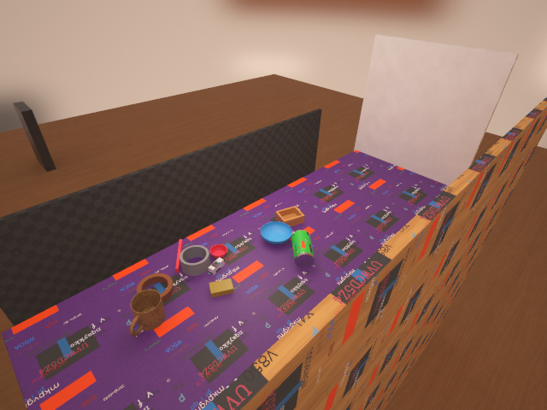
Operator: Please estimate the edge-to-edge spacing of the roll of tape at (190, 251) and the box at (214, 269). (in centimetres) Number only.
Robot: 1.1
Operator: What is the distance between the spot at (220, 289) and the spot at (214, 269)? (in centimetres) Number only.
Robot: 8.7
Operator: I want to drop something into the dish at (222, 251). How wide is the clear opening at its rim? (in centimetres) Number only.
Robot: 5.4
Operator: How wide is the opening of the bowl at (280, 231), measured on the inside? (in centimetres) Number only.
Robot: 11.2
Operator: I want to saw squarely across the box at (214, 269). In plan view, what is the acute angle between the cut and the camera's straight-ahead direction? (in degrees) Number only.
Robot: 59
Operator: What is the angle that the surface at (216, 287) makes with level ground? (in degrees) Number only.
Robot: 1
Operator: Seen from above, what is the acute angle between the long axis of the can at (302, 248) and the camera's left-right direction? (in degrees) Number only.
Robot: 88
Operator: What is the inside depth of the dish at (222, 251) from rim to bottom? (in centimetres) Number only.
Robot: 2.0
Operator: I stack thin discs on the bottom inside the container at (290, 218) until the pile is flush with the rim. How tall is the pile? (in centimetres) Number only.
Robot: 2.8
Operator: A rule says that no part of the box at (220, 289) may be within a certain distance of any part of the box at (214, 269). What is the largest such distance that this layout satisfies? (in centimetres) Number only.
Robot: 4.3
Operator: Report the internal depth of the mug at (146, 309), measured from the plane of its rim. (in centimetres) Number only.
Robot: 7.0
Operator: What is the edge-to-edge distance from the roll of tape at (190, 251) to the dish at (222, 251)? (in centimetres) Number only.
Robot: 1.0
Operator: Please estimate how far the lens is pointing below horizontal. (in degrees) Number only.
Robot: 35
